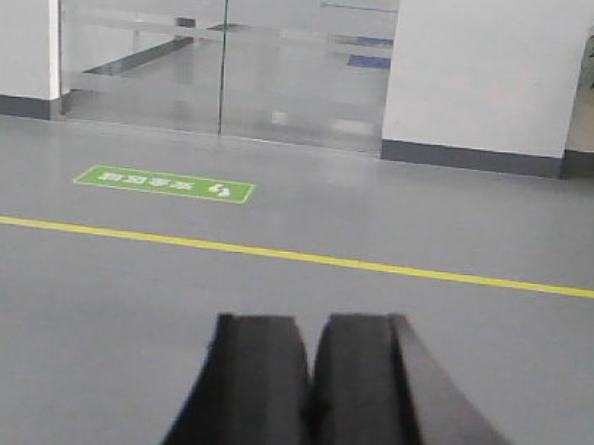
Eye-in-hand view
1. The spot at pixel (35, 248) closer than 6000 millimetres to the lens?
yes
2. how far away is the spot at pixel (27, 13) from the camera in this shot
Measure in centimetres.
Approximately 385.5 centimetres.
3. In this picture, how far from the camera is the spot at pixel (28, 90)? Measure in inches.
The spot at pixel (28, 90) sits about 157.0 inches away.
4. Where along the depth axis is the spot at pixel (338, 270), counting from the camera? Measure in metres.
About 2.438 metres.
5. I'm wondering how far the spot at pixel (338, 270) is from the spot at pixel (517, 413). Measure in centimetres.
Roughly 83.5 centimetres in a straight line.
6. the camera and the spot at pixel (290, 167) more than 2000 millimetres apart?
yes
